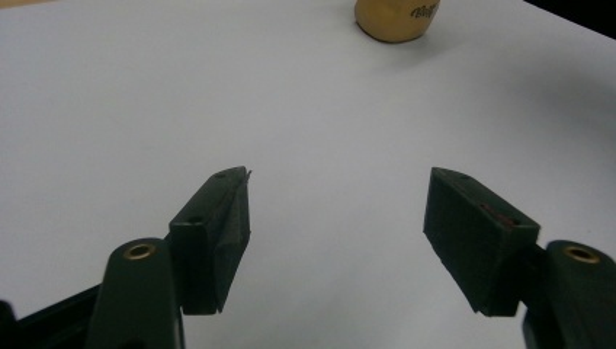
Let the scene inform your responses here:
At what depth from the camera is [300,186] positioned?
0.198m

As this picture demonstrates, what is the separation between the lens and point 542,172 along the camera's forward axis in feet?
0.790

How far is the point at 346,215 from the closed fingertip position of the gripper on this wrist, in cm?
7.9

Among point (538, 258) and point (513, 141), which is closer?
point (538, 258)

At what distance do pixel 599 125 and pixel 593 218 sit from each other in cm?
12.7

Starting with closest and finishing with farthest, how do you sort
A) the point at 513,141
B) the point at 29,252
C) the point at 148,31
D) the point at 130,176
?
1. the point at 29,252
2. the point at 130,176
3. the point at 513,141
4. the point at 148,31

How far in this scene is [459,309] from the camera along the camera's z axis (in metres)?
0.164

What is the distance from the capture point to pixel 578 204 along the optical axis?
225mm

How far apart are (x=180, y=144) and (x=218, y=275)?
152 mm

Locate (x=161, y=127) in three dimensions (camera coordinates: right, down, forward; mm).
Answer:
(-99, -32, 212)

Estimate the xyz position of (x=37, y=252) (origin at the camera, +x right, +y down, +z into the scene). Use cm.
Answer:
(-13.0, 3.7, 15.0)

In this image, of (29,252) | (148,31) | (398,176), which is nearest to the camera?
(29,252)

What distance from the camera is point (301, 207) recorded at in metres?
0.189

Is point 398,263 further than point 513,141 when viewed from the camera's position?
No

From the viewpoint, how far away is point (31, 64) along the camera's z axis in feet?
0.757

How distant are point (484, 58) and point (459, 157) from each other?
17.0 centimetres

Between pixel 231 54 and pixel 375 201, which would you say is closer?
pixel 375 201

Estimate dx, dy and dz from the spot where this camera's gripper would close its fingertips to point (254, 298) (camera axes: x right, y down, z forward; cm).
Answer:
(-3.5, 5.2, 3.8)

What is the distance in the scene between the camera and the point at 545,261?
6.4 cm

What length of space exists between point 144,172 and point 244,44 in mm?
162

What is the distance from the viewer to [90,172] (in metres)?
0.182

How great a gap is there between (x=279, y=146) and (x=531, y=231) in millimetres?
167

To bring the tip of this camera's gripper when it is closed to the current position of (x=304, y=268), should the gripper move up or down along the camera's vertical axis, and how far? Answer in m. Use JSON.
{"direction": "down", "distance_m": 0.041}

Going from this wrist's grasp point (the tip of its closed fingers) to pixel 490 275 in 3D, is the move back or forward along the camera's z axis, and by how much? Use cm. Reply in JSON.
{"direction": "back", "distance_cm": 4.2}

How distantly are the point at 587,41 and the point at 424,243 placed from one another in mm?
424

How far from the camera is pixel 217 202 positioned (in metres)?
0.077

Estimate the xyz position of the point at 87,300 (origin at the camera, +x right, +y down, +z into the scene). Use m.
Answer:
(-0.042, 0.024, 0.060)
